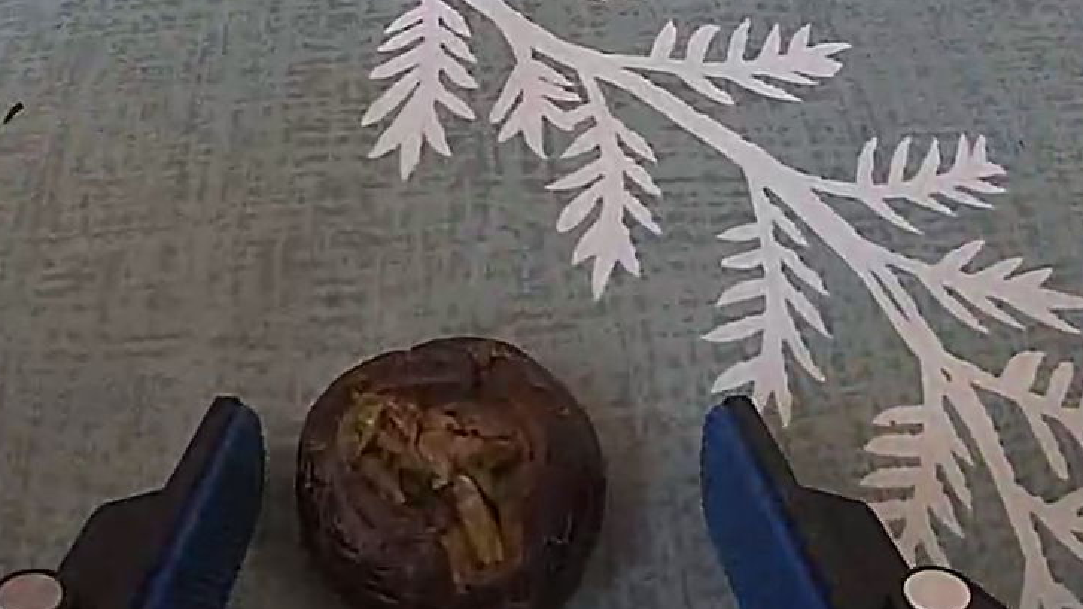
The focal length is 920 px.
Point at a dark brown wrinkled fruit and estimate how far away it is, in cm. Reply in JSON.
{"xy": [447, 471], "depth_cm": 10.4}
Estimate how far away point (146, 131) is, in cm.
16.6
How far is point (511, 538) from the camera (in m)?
0.100
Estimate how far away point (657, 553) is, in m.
0.118
